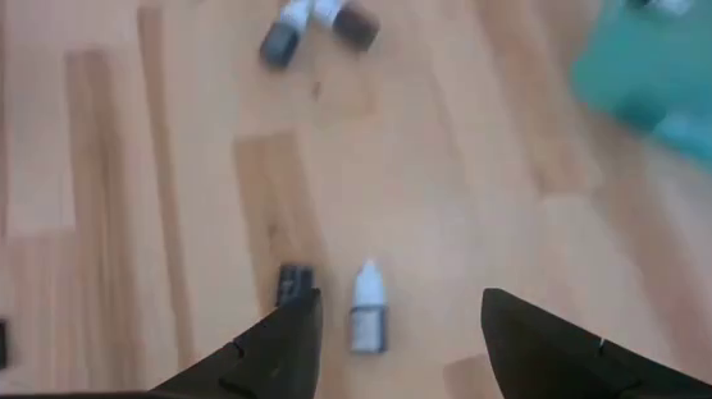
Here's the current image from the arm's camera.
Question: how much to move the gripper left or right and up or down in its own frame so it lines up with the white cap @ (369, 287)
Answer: The gripper should go 0.8 cm left and 4.6 cm down.

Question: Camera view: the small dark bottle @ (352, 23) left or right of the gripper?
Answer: Left!

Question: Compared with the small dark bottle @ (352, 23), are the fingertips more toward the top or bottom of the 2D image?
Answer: The fingertips are nearer the bottom of the 2D image than the small dark bottle @ (352, 23).

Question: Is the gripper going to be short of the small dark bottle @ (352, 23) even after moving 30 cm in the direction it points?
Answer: No.

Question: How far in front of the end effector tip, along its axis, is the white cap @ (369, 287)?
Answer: Around 9.6 cm forward.

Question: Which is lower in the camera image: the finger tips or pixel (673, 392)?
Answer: In the camera image, pixel (673, 392) appears lower than the finger tips.

